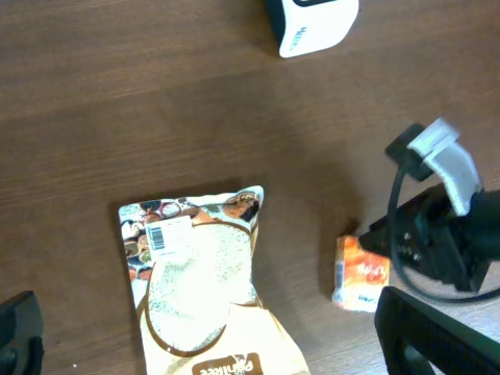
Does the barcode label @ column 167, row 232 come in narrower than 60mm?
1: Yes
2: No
1: Yes
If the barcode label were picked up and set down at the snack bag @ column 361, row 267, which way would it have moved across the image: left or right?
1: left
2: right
2: right
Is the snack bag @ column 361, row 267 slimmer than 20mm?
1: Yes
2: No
2: No
